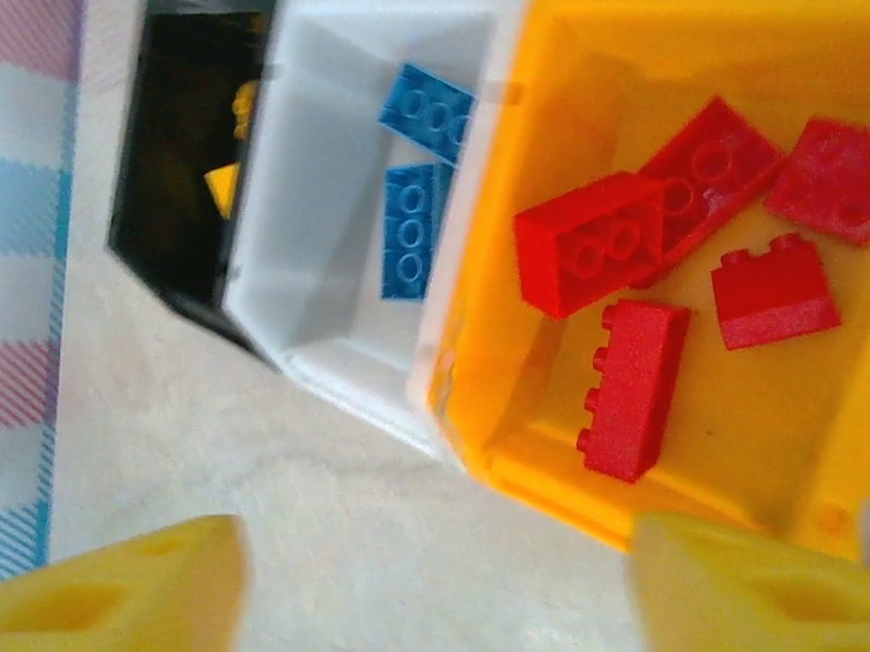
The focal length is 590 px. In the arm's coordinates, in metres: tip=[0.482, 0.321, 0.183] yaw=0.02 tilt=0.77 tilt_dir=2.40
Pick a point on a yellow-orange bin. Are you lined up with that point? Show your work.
Yellow-orange bin: pixel (780, 425)
Going straight down, the gripper lands at: (681, 425)
Error right in the picture ≈ 0.033 m
Error up in the picture ≈ 0.002 m
Picture right, in the arm's axes = (cos(yaw), sin(yaw)) = (cos(0.02), sin(0.02)) = (1.000, 0.020)
Picture up, in the arm's axes = (-sin(yaw), cos(yaw)) = (-0.020, 1.000)
Move = error right * picture right + error up * picture up = 0.033 * (1.000, 0.020) + 0.002 * (-0.020, 1.000) = (0.033, 0.003) m
Target = tip + move = (0.482, 0.321) + (0.033, 0.003) = (0.515, 0.324) m
Distance to move = sqrt(0.033^2 + 0.003^2) = 0.033 m
Lined up (within 0.02 m)? 0.033 >= 0.02, so no
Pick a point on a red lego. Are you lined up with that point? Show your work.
Red lego: pixel (638, 360)
Going straight down, the gripper lands at: (681, 425)
Error right in the picture ≈ -0.006 m
Error up in the picture ≈ 0.025 m
Picture right, in the arm's axes = (cos(yaw), sin(yaw)) = (cos(0.02), sin(0.02)) = (1.000, 0.020)
Picture up, in the arm's axes = (-sin(yaw), cos(yaw)) = (-0.020, 1.000)
Move = error right * picture right + error up * picture up = -0.006 * (1.000, 0.020) + 0.025 * (-0.020, 1.000) = (-0.007, 0.025) m
Target = tip + move = (0.482, 0.321) + (-0.007, 0.025) = (0.475, 0.346) m
Distance to move = sqrt((-0.007)^2 + 0.025^2) = 0.026 m
Lined up (within 0.02 m)? 0.026 >= 0.02, so no
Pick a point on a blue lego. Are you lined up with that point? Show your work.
Blue lego: pixel (425, 109)
Going straight down, the gripper lands at: (681, 425)
Error right in the picture ≈ -0.100 m
Error up in the picture ≈ 0.140 m
Picture right, in the arm's axes = (cos(yaw), sin(yaw)) = (cos(0.02), sin(0.02)) = (1.000, 0.020)
Picture up, in the arm's axes = (-sin(yaw), cos(yaw)) = (-0.020, 1.000)
Move = error right * picture right + error up * picture up = -0.100 * (1.000, 0.020) + 0.140 * (-0.020, 1.000) = (-0.103, 0.138) m
Target = tip + move = (0.482, 0.321) + (-0.103, 0.138) = (0.379, 0.459) m
Distance to move = sqrt((-0.103)^2 + 0.138^2) = 0.172 m
Lined up (within 0.02 m)? 0.172 >= 0.02, so no
